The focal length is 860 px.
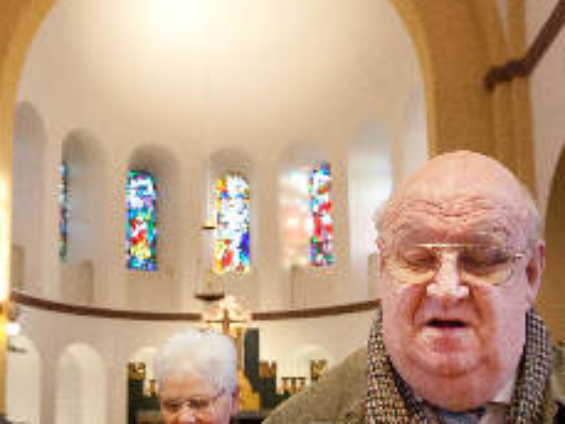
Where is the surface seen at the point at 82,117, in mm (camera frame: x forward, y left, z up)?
(17273, 4019, 1876)

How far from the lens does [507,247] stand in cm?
130

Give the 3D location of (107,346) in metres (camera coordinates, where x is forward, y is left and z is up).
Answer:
(17.14, 3.59, -2.74)

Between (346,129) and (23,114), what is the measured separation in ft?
21.8

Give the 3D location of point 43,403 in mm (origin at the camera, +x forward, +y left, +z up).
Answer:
(15144, 4386, -3488)

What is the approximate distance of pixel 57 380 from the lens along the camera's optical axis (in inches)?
638

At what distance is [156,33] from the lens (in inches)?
715

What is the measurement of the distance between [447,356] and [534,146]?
30.1 ft

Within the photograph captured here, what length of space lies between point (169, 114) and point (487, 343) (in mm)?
17911

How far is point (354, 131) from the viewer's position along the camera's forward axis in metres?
18.3

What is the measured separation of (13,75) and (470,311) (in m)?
10.9

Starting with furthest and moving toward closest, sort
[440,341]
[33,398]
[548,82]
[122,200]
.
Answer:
[122,200] > [33,398] > [548,82] > [440,341]

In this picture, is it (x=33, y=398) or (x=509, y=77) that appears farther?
(x=33, y=398)

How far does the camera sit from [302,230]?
19067 mm

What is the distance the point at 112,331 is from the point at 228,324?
19.3ft

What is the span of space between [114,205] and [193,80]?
10.8ft

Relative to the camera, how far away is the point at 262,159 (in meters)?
19.1

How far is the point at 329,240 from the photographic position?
18831mm

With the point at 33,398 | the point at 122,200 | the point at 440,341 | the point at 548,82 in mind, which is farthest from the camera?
the point at 122,200

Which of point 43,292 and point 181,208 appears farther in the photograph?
point 181,208

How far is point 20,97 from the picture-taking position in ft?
50.2

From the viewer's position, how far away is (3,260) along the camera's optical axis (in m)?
10.7

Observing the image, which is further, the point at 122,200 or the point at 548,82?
the point at 122,200
